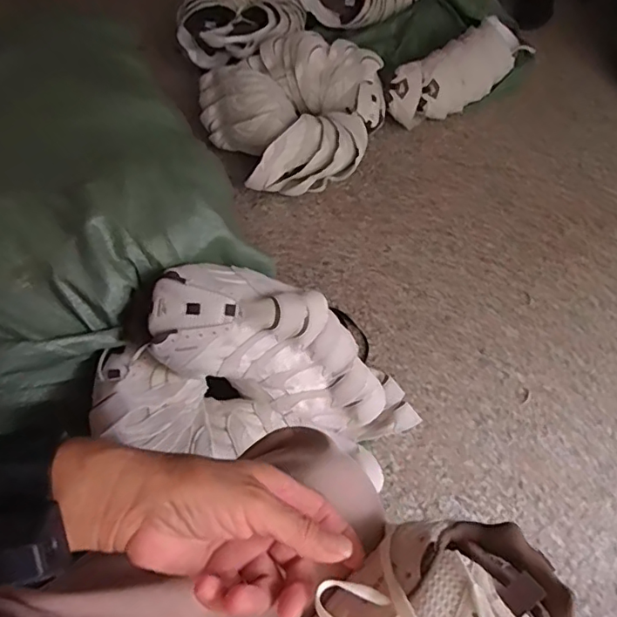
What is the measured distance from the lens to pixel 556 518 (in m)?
0.764

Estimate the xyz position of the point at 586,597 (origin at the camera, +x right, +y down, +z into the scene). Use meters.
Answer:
(0.373, 0.387, 0.704)

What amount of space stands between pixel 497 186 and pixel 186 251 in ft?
2.457

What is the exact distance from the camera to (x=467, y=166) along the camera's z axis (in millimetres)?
1197

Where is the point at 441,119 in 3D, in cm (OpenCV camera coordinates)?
(32.0, -45.4, 126.6)

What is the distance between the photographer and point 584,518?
30.17 inches

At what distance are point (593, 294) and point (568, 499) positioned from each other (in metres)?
0.407

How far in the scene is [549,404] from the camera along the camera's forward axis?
86.4cm

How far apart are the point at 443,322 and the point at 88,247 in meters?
0.605

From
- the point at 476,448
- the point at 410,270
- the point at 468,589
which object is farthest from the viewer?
the point at 410,270

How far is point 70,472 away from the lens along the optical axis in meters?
0.273

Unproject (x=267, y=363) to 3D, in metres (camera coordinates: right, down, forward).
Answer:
(-0.057, 0.078, 0.742)

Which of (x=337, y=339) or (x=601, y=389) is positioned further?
(x=601, y=389)

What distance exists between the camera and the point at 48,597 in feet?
1.065

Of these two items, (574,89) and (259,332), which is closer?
(259,332)

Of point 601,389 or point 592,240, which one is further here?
point 592,240

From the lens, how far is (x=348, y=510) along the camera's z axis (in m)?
0.357

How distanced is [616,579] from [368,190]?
2.649ft

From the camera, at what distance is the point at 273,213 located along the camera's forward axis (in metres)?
1.094

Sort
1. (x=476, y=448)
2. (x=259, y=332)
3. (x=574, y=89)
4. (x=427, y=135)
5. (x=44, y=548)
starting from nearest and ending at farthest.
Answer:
(x=44, y=548) < (x=259, y=332) < (x=476, y=448) < (x=427, y=135) < (x=574, y=89)

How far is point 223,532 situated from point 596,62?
1.636m

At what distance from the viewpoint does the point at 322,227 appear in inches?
42.25

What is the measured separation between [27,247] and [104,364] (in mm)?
177
